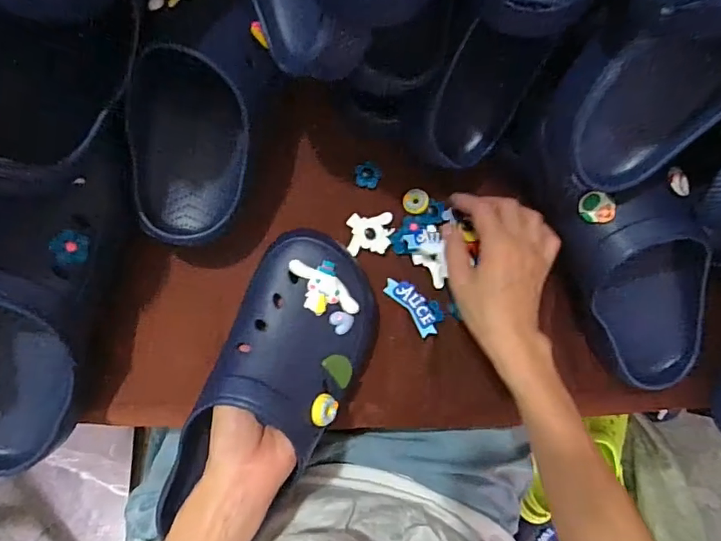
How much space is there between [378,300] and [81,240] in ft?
0.806

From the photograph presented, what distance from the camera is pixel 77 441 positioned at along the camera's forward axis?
1004 millimetres

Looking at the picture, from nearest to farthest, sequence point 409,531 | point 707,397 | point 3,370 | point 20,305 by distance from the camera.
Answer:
point 20,305 < point 3,370 < point 409,531 < point 707,397

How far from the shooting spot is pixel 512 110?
1.412 feet

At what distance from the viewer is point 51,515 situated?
1003 millimetres

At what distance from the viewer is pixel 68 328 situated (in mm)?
359

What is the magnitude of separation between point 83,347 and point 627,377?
46.6 centimetres

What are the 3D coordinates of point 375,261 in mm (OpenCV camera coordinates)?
(14, -8, 465)

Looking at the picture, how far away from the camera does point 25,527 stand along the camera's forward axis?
0.992 m

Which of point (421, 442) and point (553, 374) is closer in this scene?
point (553, 374)

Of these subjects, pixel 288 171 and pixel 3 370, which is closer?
pixel 3 370

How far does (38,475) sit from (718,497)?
1.519 meters

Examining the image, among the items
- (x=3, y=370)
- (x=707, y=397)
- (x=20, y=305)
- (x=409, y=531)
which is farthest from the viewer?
(x=707, y=397)

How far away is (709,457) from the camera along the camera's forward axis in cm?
116.8

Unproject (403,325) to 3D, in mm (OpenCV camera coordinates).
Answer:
(40, 51, 460)

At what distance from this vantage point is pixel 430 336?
459mm

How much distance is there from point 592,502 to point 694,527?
0.814 meters

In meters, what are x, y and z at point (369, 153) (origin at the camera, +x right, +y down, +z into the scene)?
(0.009, -0.111, 0.470)

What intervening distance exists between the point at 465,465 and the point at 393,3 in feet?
1.439

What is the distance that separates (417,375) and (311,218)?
0.578 ft

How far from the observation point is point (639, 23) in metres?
0.302

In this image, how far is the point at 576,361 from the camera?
1.614 feet

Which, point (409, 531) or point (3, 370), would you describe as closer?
point (3, 370)
